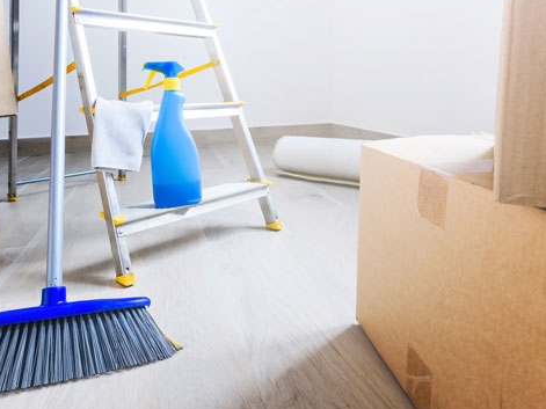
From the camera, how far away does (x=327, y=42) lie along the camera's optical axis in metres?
2.23

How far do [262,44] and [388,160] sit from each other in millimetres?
1791

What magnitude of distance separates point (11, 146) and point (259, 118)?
1.29 m

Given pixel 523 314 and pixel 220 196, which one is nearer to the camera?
pixel 523 314

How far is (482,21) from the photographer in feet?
4.30

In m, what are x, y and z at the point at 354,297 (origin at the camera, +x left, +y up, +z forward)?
(-0.13, -0.16, 0.76)

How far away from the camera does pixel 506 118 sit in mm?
293

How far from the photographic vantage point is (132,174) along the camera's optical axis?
1.62 metres

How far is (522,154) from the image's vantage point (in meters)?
0.30

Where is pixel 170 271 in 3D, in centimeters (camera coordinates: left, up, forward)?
(21, -13, 84)

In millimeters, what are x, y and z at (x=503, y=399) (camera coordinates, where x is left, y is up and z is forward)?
(-184, -154, 379)

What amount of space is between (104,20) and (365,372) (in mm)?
774

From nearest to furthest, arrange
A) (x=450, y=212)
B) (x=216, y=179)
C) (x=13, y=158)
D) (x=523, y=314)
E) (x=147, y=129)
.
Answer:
1. (x=523, y=314)
2. (x=450, y=212)
3. (x=147, y=129)
4. (x=13, y=158)
5. (x=216, y=179)

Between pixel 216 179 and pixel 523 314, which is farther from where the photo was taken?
pixel 216 179

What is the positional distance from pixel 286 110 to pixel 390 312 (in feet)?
5.98

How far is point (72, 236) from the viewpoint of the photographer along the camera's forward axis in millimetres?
993

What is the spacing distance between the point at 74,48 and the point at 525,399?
841mm

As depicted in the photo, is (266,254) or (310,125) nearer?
(266,254)

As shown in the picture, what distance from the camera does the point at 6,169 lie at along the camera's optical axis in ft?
5.43

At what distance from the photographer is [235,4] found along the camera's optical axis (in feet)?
6.63

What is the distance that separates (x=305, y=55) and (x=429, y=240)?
6.38 feet

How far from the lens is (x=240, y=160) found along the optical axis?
5.89ft

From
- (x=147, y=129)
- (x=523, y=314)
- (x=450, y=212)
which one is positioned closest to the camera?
(x=523, y=314)
